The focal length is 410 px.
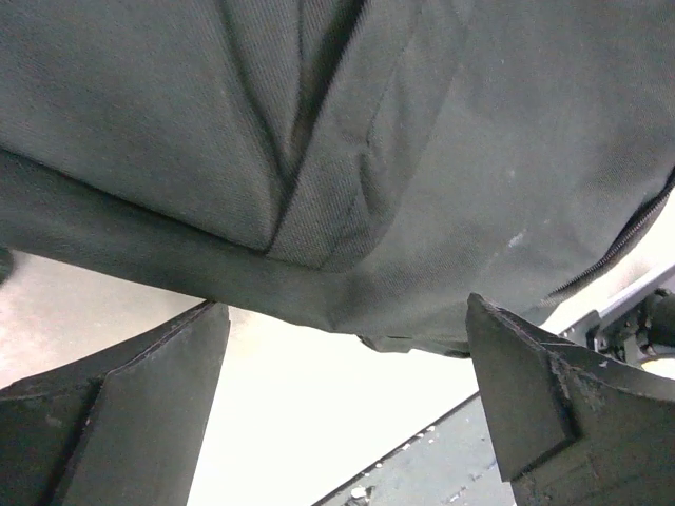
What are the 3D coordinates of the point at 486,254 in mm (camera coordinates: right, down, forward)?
(72, 0, 207)

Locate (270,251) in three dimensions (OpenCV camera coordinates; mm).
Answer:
(-25, -1, 144)

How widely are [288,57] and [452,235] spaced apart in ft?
0.36

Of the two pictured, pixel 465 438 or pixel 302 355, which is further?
pixel 465 438

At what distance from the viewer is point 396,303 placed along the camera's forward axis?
182 mm

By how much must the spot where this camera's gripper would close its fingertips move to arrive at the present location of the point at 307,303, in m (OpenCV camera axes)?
(-0.015, 0.001, 0.017)

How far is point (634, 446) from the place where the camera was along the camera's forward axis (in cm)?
6.1

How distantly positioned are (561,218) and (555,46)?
0.291 ft

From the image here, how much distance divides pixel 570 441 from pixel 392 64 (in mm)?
120

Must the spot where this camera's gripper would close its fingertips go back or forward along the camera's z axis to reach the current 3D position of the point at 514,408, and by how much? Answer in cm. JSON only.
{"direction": "back", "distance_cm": 4.4}

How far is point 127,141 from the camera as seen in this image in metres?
0.12

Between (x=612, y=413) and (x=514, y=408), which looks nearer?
(x=612, y=413)

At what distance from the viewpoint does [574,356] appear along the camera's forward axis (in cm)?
8.9

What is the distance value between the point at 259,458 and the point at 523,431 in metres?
0.17

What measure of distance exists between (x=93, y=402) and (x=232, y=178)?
7.5 cm

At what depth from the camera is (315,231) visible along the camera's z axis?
14.4 cm

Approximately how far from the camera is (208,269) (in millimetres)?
143

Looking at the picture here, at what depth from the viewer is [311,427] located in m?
0.24

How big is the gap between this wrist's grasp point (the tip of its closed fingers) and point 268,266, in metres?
0.03

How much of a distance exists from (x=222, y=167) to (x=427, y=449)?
25.1 centimetres

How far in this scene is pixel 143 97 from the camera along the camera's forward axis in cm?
11.2

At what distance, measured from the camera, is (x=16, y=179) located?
11.1 cm

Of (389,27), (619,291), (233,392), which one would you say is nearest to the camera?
(389,27)

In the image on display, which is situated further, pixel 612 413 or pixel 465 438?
pixel 465 438

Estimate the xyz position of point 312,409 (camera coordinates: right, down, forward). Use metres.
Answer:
(-0.018, 0.091, 0.240)

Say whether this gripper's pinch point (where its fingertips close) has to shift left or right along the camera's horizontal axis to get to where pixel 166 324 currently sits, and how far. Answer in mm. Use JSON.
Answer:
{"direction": "left", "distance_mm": 50}

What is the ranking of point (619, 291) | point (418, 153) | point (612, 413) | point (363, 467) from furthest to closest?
point (619, 291) > point (363, 467) > point (418, 153) > point (612, 413)
